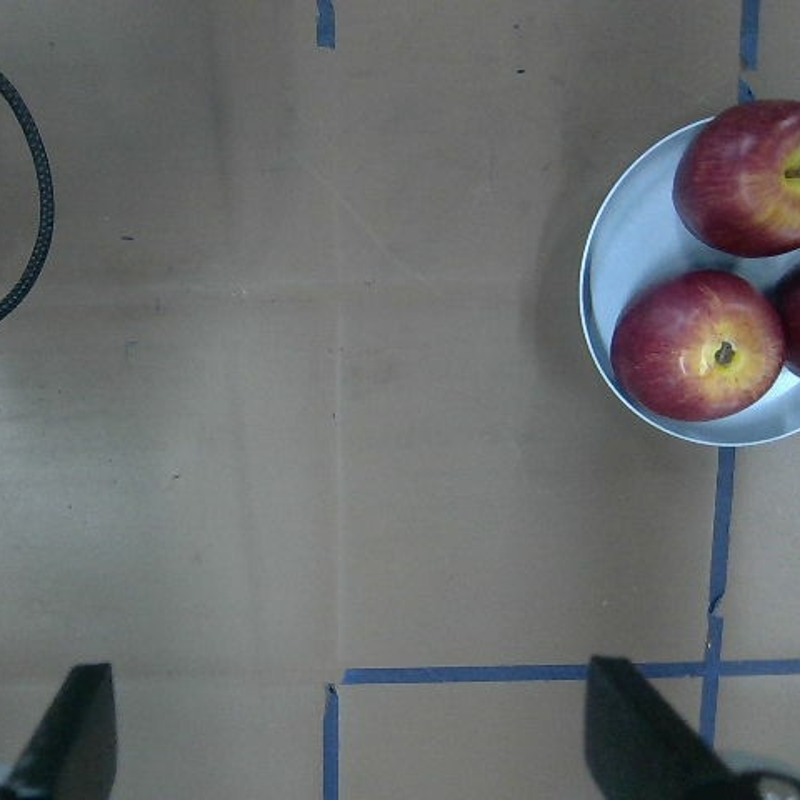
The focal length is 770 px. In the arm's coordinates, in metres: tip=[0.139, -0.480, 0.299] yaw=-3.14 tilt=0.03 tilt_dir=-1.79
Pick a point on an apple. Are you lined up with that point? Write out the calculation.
Apple: at (697, 345)
Where the gripper would land: (309, 462)
Gap right in the picture ≈ 0.191 m
Gap up in the picture ≈ 0.065 m
Picture right, in the arm's axes = (cos(yaw), sin(yaw)) = (cos(-3.14), sin(-3.14)) = (-1.000, -0.002)
Picture up, in the arm's axes = (-sin(yaw), cos(yaw)) = (0.002, -1.000)
Move = gap right · picture right + gap up · picture up = 0.191 · (-1.000, -0.002) + 0.065 · (0.002, -1.000) = (-0.191, -0.065) m
New position = tip + move = (0.139, -0.480) + (-0.191, -0.065) = (-0.052, -0.545) m
Distance to move = √((-0.191)² + (-0.065)²) = 0.202 m
Lined up (within 0.02 m)? 0.202 ≥ 0.02, so no
